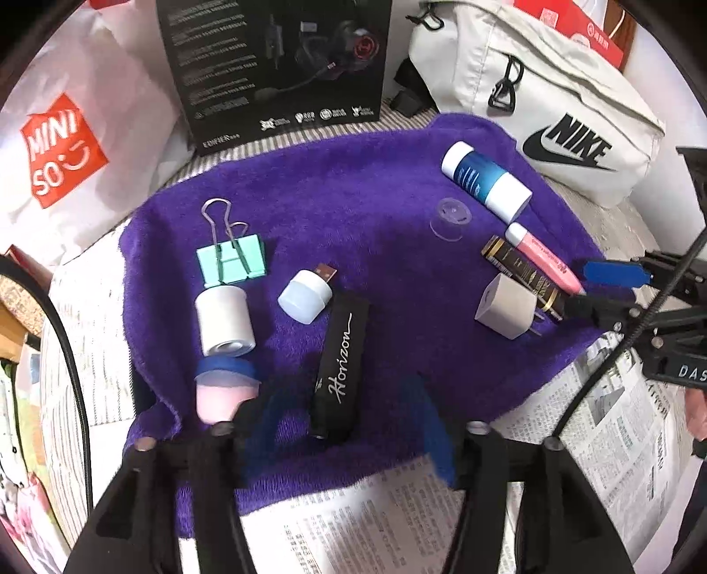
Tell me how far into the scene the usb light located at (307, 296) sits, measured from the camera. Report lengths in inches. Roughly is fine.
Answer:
Somewhere near 5 in.
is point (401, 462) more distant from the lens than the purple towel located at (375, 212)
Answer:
No.
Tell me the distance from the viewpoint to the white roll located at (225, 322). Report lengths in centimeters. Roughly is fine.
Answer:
I'd say 13 cm.
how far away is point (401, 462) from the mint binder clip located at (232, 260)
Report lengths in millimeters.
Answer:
That's roughly 149 mm.
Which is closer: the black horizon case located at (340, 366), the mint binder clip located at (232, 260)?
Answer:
The black horizon case is closer.
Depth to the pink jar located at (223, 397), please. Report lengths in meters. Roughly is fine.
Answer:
0.12 m or so.
